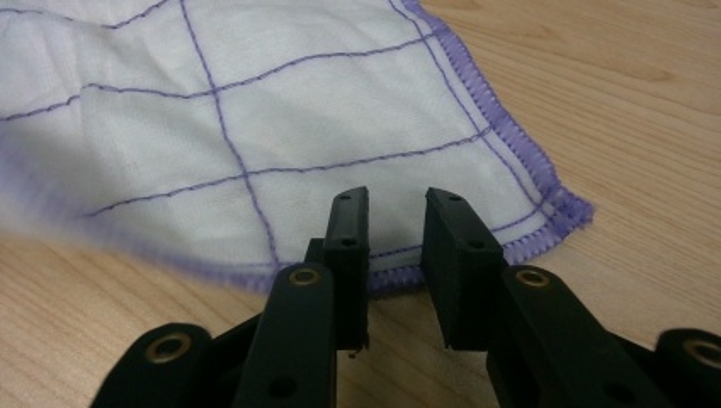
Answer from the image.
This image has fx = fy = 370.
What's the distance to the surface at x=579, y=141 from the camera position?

about 0.133 m

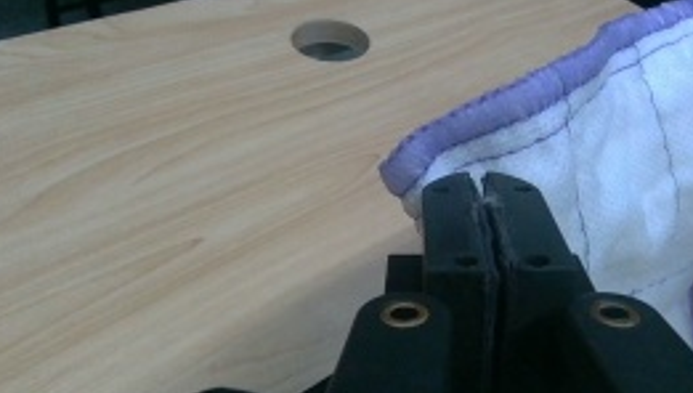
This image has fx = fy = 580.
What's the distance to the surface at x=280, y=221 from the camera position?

about 0.266 m

